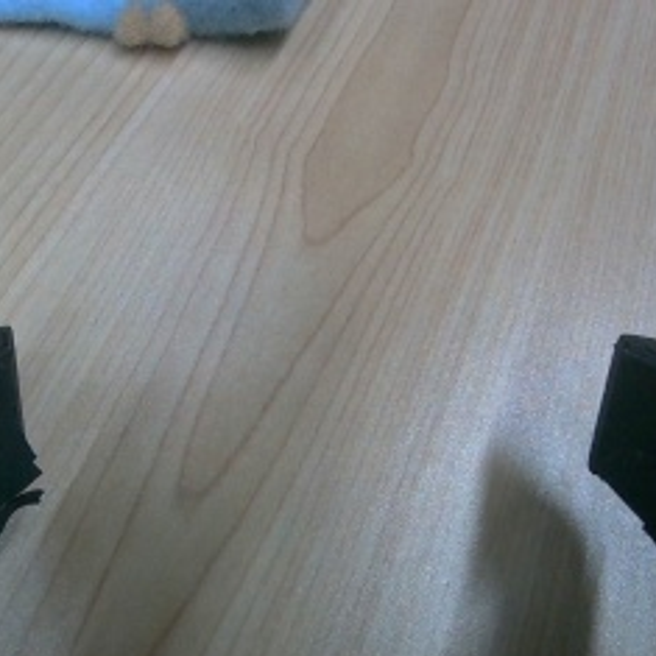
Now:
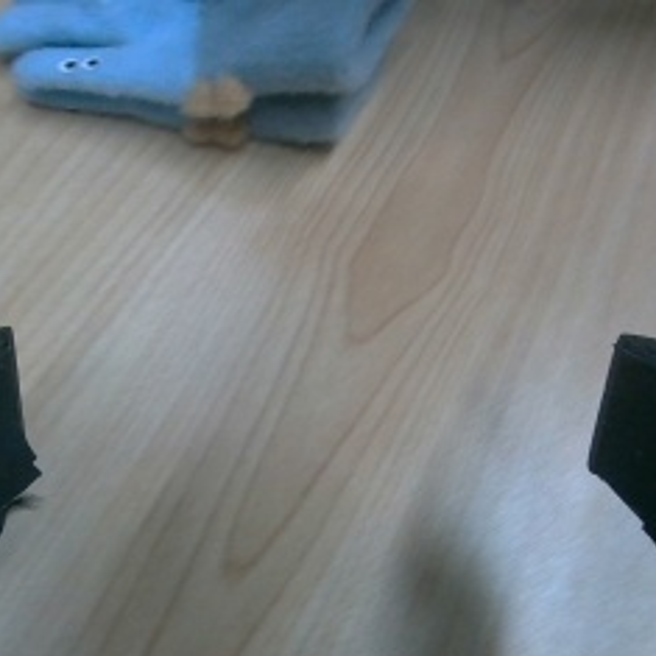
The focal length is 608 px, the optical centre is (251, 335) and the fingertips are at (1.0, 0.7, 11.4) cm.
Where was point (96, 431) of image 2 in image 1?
[30, 361]
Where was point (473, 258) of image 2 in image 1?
[439, 146]
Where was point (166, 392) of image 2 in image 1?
[105, 313]
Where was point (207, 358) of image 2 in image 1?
[150, 274]
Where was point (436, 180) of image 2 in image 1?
[397, 63]
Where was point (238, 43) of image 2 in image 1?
out of view
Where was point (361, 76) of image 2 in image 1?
out of view
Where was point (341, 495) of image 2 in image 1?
[305, 408]
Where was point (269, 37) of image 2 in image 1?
out of view
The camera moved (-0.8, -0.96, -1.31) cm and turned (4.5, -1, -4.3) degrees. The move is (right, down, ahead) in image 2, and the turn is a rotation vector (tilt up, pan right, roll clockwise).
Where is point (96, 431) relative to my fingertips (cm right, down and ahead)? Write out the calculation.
Same point in image 1: (30, 361)
Lens distortion: small
Corrected for the turn = (30, 361) rotated by (-4.5, 1, 4.3) degrees = (38, 392)
Parallax in x = 38 - 96 = -58 px
Pixels from centre = 38 - 251 = -213 px
Depth = (focal length × move right - pixels from centre × move ahead) / parallax = (608 × (-0.8) - (-213) × (-1.31)) / (-58) = (-486.4 - 279.03) / (-58) = -765.43 / (-58) = 13.2 cm
Right of the camera = (x - centre x) × depth / focal length = (96 - 251) × 13.2 / 608 = -3.4 cm
Down from the camera = (y - centre y) × depth / focal length = (431 - 335) × 13.2 / 608 = 2.1 cm
From the fingertips = (right, down, depth) - fingertips = (-3.4, 2.1, 13.2) - (1.0, 0.7, 11.4) = (-4.4, 1.4, 1.8) cm
Would the fingertips close on that exact spot? no
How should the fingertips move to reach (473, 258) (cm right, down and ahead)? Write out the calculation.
Same point in image 1: (439, 146)
Lens distortion: small
Corrected for the turn = (439, 146) rotated by (-4.5, 1, 4.3) degrees = (458, 211)
Parallax in y = 211 - 258 = -47 px
Pixels from centre = 211 - 335 = -124 px
Depth = (focal length × move down - pixels from centre × move ahead) / parallax = (608 × (-0.96) - (-124) × (-1.31)) / (-47) = (-583.68 - 162.44) / (-47) = -746.12 / (-47) = 15.9 cm
Right of the camera = (x - centre x) × depth / focal length = (473 - 251) × 15.9 / 608 = 5.8 cm
Down from the camera = (y - centre y) × depth / focal length = (258 - 335) × 15.9 / 608 = -2.0 cm
From the fingertips = (right, down, depth) - fingertips = (5.8, -2.0, 15.9) - (1.0, 0.7, 11.4) = (4.8, -2.7, 4.5) cm
Would the fingertips close on that exact spot? no
